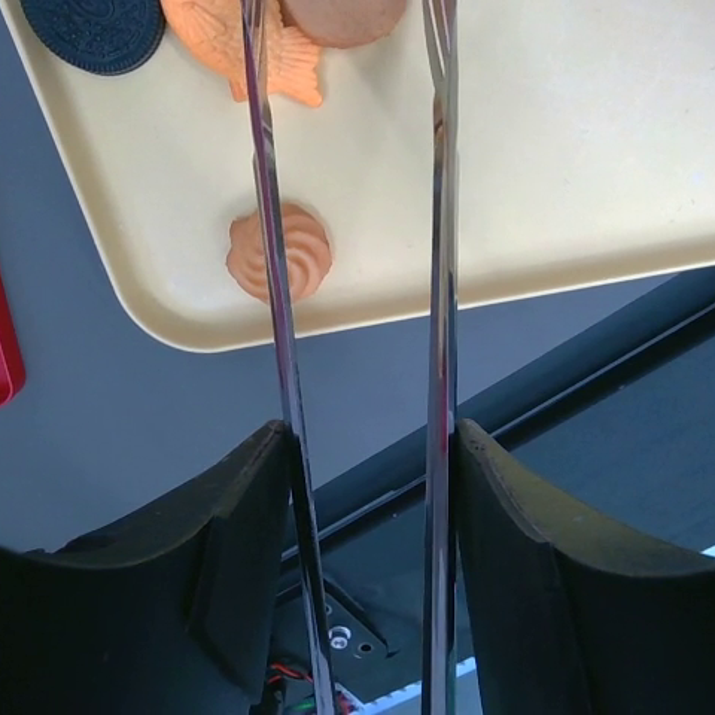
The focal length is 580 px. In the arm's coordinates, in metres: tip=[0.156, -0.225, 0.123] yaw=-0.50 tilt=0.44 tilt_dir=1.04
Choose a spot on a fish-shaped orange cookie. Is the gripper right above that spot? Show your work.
Fish-shaped orange cookie: at (207, 26)
Where the gripper would land: (369, 294)
Gap right in the image ≈ -0.052 m
Gap up in the image ≈ 0.100 m
Image right, in the arm's axes = (cos(yaw), sin(yaw)) = (cos(-0.50), sin(-0.50)) = (0.878, -0.479)
Image up, in the arm's axes = (-sin(yaw), cos(yaw)) = (0.479, 0.878)
Move = gap right × image right + gap up × image up = -0.052 × (0.878, -0.479) + 0.100 × (0.479, 0.878) = (0.002, 0.113) m
New position = tip + move = (0.156, -0.225) + (0.002, 0.113) = (0.158, -0.112) m
Distance to move = √(0.002² + 0.113²) = 0.113 m
Lined up (within 0.02 m)? 0.113 ≥ 0.02, so no
